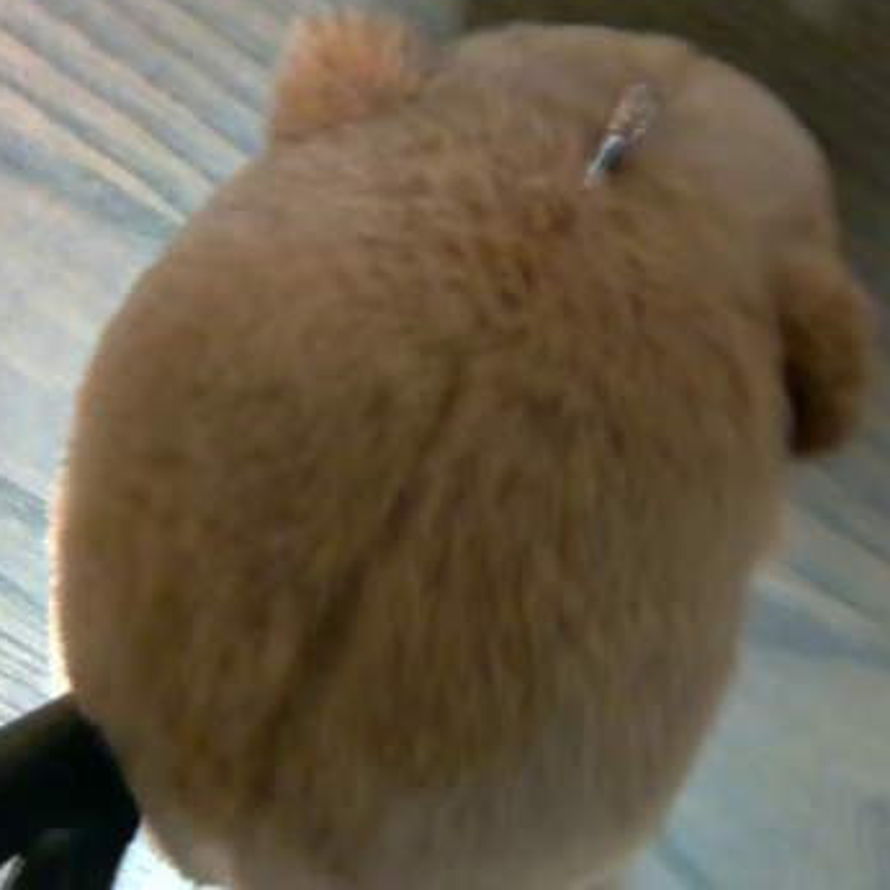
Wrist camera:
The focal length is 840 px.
- In the end effector's frame, where vertically is the brown furry plush toy compared with the gripper's line of pointing? I need it in m.
= up by 0.045
- Give the lateral move that would center the gripper on the brown furry plush toy. I need it in m.
= left by 0.004
